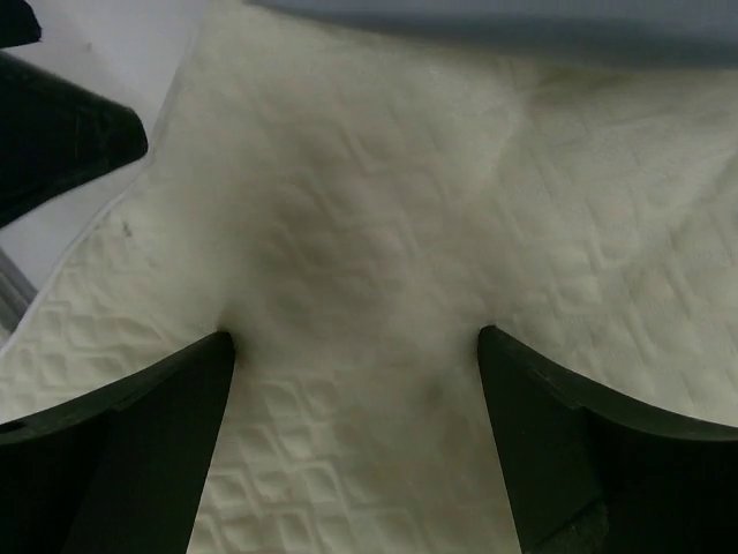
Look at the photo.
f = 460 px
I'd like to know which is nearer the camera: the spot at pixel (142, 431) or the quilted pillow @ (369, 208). The spot at pixel (142, 431).
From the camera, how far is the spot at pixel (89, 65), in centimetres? 21.2 cm.
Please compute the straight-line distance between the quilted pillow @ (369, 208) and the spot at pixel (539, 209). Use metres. 0.051 m.
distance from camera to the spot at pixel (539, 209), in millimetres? 137 mm.
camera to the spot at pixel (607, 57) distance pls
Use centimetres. 13.7 cm.
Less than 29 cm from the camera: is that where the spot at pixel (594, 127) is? Yes.
